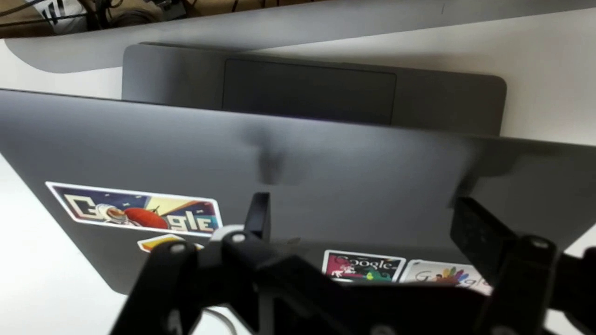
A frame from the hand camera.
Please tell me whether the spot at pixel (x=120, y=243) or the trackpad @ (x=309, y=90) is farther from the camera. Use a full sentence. In this photo, of the spot at pixel (x=120, y=243) and the trackpad @ (x=309, y=90), the more distant one is the trackpad @ (x=309, y=90).
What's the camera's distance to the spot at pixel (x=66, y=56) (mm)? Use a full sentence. Measured from the camera, the spot at pixel (x=66, y=56) is 285 millimetres away.
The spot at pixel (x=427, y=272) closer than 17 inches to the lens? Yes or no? yes
